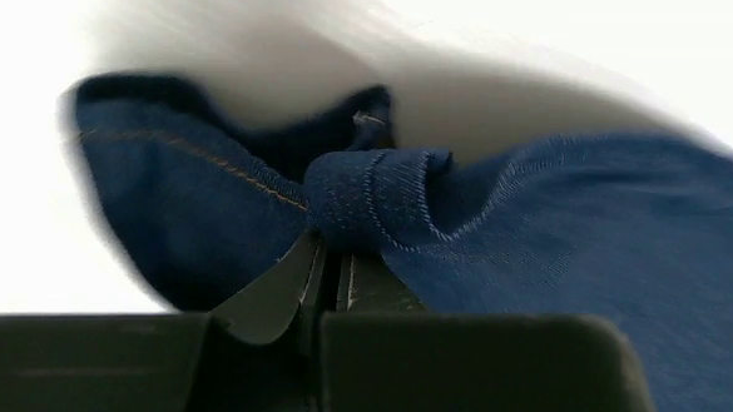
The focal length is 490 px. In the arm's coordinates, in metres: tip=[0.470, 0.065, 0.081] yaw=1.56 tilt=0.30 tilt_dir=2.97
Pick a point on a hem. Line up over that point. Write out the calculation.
Hem: at (375, 200)
Spot straight below the gripper: (339, 144)
Gap right in the image ≈ 0.009 m
Gap up in the image ≈ 0.023 m, ignoring height (the point only appears below the landing spot because of the viewpoint)
Image right, in the arm's axes = (cos(yaw), sin(yaw)) = (cos(1.56), sin(1.56)) = (0.011, 1.000)
Image up, in the arm's axes = (-sin(yaw), cos(yaw)) = (-1.000, 0.011)
Move = gap right × image right + gap up × image up = 0.009 × (0.011, 1.000) + 0.023 × (-1.000, 0.011) = (-0.023, 0.009) m
Target = tip + move = (0.470, 0.065) + (-0.023, 0.009) = (0.447, 0.074) m
Distance to move = √((-0.023)² + 0.009²) = 0.025 m
Lined up to begin with (within 0.02 m)? 0.025 ≥ 0.02, so no
